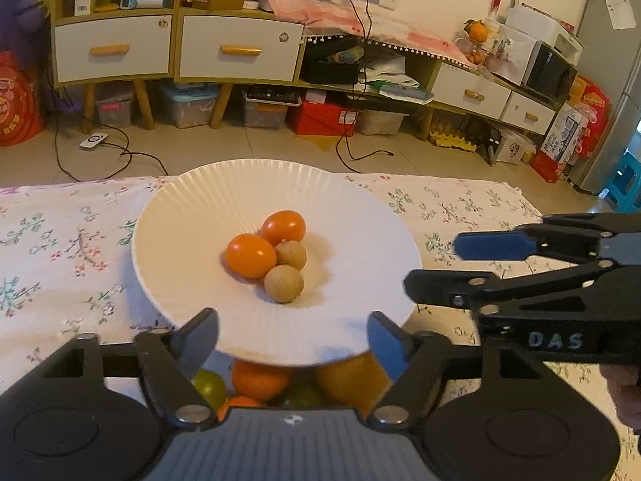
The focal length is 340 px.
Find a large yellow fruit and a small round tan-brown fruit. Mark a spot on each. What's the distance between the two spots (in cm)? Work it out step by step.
Large yellow fruit: pixel (356, 381), depth ≈ 18.0 cm
Small round tan-brown fruit: pixel (284, 281), depth ≈ 22.5 cm
Offset in the image plane ≈ 6.9 cm
Depth offset = 22.5 - 18.0 = 4.5 cm
Straight-line distance = √(offset in the image plane² + depth offset²) = √(6.9² + 4.5²) = 8.2 cm
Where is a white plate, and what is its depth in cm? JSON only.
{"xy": [361, 250], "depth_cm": 27.0}
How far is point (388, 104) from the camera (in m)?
1.15
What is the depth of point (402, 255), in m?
0.25
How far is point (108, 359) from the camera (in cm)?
8.3
